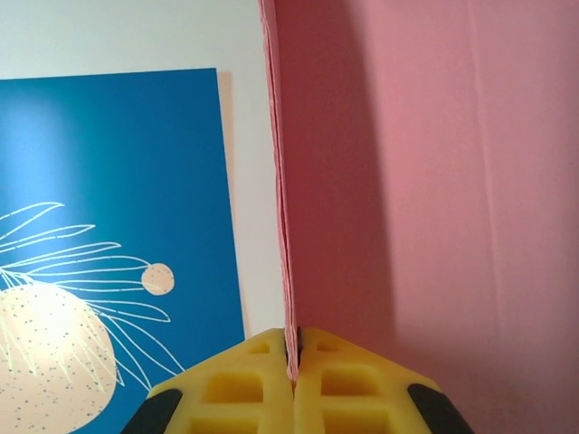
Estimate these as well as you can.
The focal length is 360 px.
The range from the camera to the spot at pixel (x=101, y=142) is 38.3 centimeters.
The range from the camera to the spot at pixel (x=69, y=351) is 38.9 centimeters.
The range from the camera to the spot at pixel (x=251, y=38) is 39.5 centimeters.
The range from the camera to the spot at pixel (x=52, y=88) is 37.5 centimeters.
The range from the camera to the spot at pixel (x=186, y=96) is 39.1 centimeters.
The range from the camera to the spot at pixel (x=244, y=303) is 40.8 centimeters.
